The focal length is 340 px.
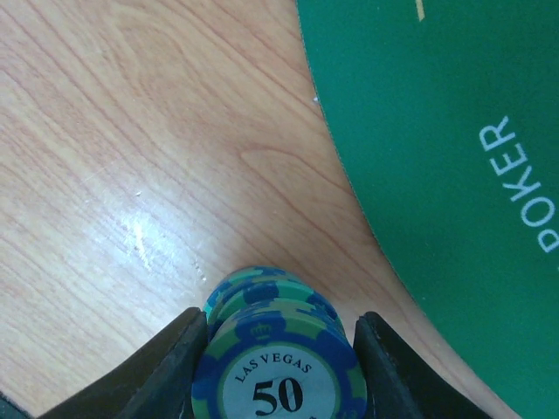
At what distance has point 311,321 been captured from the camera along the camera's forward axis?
0.078 meters

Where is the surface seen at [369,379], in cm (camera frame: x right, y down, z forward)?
(2.1, 4.0, 8.0)

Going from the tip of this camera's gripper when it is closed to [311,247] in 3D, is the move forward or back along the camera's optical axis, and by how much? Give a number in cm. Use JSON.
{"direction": "forward", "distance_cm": 1.9}

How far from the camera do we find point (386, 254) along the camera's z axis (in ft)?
0.369

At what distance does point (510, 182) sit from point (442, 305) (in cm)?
4.6

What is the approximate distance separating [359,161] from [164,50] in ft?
0.232

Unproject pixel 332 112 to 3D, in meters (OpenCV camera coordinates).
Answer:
(0.016, -0.030, 0.107)

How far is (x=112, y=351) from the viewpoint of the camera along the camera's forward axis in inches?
4.78

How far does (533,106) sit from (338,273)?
0.080 metres

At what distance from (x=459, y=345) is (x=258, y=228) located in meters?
0.080

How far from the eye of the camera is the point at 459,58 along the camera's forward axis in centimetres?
10.3

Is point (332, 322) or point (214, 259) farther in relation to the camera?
point (214, 259)

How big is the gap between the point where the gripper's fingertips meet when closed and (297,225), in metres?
0.034

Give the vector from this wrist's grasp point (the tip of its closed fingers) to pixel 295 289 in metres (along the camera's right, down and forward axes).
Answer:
(0.003, -0.011, 0.000)

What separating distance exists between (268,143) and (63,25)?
0.074 metres

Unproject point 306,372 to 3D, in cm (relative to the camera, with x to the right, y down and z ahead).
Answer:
(0.6, 3.8, 7.9)

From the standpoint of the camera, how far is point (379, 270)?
115 mm

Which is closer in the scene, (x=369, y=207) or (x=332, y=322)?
(x=332, y=322)

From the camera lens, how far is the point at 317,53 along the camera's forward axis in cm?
10.4

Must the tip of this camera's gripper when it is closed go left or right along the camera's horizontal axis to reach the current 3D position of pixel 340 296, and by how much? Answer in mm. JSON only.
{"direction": "right", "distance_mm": 19}

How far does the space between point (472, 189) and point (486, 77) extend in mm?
35

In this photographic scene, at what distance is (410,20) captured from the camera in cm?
10.2

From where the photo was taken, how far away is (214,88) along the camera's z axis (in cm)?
10.8

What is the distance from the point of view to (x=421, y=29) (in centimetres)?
10.2
